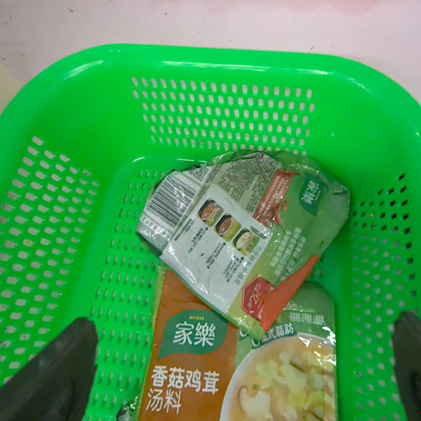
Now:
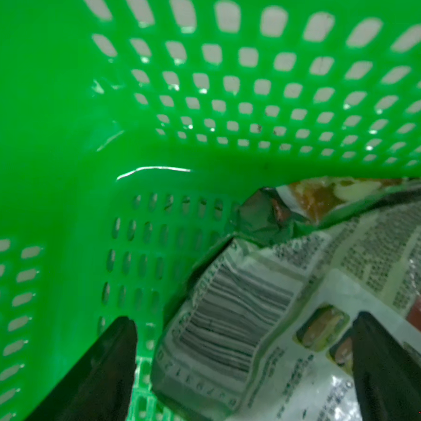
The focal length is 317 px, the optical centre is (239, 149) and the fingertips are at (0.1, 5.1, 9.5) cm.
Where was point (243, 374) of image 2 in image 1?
[173, 224]
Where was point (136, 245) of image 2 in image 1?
[137, 192]
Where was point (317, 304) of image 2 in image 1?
[207, 198]
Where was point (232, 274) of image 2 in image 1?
[171, 179]
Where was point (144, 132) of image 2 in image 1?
[146, 138]
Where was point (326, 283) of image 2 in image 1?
[210, 189]
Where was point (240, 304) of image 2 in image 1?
[173, 194]
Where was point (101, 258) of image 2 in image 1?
[121, 197]
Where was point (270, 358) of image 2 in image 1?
[187, 223]
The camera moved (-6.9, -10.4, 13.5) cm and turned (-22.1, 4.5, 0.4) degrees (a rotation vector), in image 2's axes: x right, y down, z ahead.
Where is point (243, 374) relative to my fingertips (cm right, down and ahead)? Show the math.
Same point in image 1: (173, 224)
Lens distortion: small
Without the rotation = (173, 224) rotated by (22.1, -4.5, -0.4) degrees = (148, 101)
Parallax in y = 101 − 374 = -273 px
Pixels from centre = 101 − 149 = -48 px
Depth = (focal length × move down − pixels from centre × move ahead) ÷ parallax = (317 × (-10.4) − (-48) × 13.5) ÷ (-273) = (-3296.8 − (-648)) ÷ (-273) = -2648.8 ÷ (-273) = 9.7 cm
Right of the camera ≈ 0.1 cm
Down from the camera ≈ 6.4 cm
From the fingertips = (right, down, depth) − fingertips = (0.1, 6.4, 9.7) − (0.1, 5.1, 9.5) = (0.0, 1.3, 0.2) cm
Between the fingers? maybe
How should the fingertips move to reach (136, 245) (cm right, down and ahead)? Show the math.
Same point in image 1: (137, 192)
Lens distortion: small
Without the rotation = (137, 192) rotated by (22.1, -4.5, -0.4) degrees = (106, 68)
Parallax in y = 68 − 245 = -177 px
Pixels from centre = 68 − 149 = -81 px
Depth = (focal length × move down − pixels from centre × move ahead) ÷ parallax = (317 × (-10.4) − (-81) × 13.5) ÷ (-177) = (-3296.8 − (-1093.5)) ÷ (-177) = -2203.3 ÷ (-177) = 12.4 cm
Right of the camera ≈ -4.1 cm
Down from the camera ≈ 3.5 cm
From the fingertips = (right, down, depth) − fingertips = (-4.1, 3.5, 12.4) − (0.1, 5.1, 9.5) = (-4.2, -1.6, 2.9) cm
Between the fingers? no
